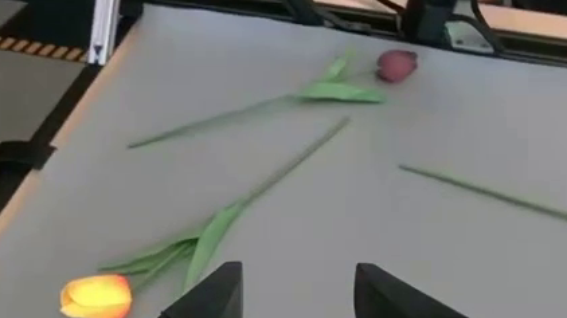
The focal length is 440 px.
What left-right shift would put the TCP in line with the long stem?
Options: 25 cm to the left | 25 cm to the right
25 cm to the right

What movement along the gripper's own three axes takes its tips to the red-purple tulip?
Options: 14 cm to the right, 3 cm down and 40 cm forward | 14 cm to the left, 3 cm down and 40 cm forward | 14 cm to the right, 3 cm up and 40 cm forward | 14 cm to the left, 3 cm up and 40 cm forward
14 cm to the right, 3 cm up and 40 cm forward

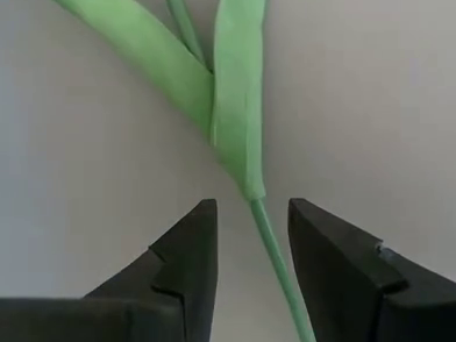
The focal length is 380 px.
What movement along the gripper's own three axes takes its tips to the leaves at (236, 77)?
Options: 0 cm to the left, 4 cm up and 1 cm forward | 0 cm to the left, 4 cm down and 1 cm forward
0 cm to the left, 4 cm up and 1 cm forward

